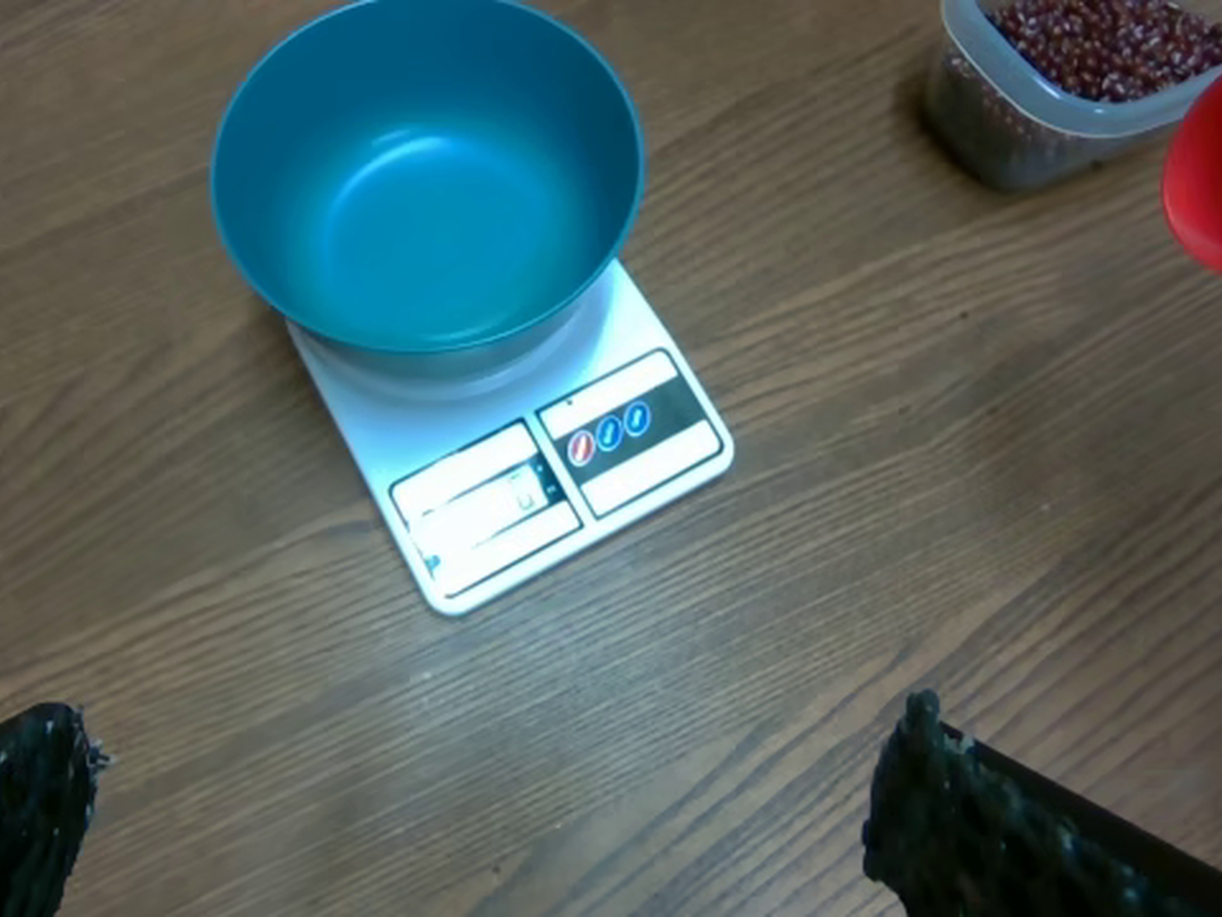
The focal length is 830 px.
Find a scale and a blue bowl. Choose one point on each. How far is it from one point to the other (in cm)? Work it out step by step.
Scale: at (523, 457), depth ≈ 36.4 cm
Blue bowl: at (431, 141), depth ≈ 39.1 cm
Offset in the image plane ≈ 15.5 cm
Depth offset = 39.1 - 36.4 = 2.7 cm
Total distance = sqrt(offset in the image plane^2 + depth offset^2) = sqrt(15.5^2 + 2.7^2) = 15.7 cm
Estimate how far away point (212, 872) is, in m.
0.330
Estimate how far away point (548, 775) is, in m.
0.339
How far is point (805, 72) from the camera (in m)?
0.458
